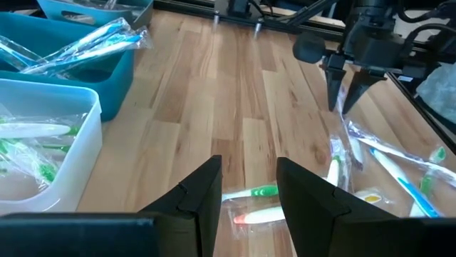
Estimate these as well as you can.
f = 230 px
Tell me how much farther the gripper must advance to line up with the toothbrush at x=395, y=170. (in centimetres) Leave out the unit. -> 17.7
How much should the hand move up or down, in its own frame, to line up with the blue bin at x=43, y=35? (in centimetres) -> up 7.1
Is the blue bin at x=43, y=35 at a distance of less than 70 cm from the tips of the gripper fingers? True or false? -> True.
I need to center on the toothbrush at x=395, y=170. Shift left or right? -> right
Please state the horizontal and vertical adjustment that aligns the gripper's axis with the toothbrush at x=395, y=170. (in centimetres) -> right 21.4, down 10.2
